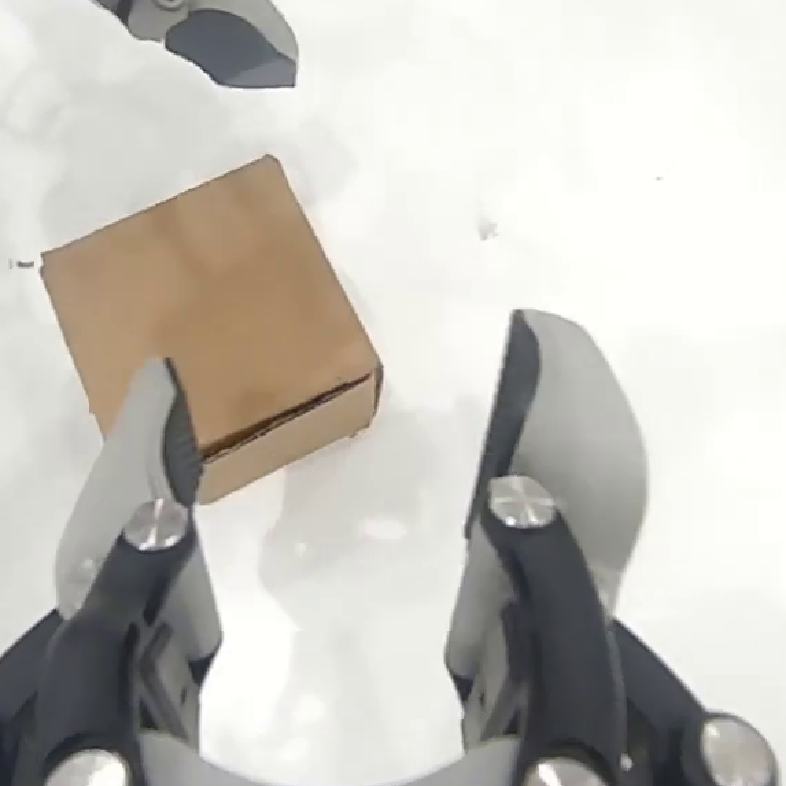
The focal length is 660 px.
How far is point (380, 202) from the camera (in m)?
0.295
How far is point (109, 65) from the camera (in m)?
0.322
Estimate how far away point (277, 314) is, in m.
0.195
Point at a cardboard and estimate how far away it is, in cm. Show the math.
Pixel: (221, 281)
Endpoints: (88, 397), (337, 278)
Size in the image = √((337 − 88)² + (397 − 278)²) = 276 px
True size ≈ 8.2 cm
Distance from the camera = focal length × true size ÷ size in the image = 660 × 8.2 ÷ 276 = 19.6 cm
